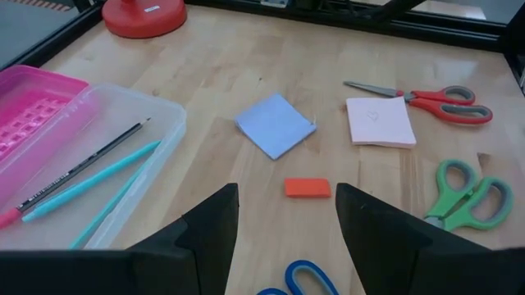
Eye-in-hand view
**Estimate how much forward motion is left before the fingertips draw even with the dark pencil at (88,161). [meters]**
0.172 m

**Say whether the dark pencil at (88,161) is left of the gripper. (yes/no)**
yes

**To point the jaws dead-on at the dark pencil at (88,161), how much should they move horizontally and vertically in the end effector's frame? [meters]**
0.205 m to the left; 0.056 m down

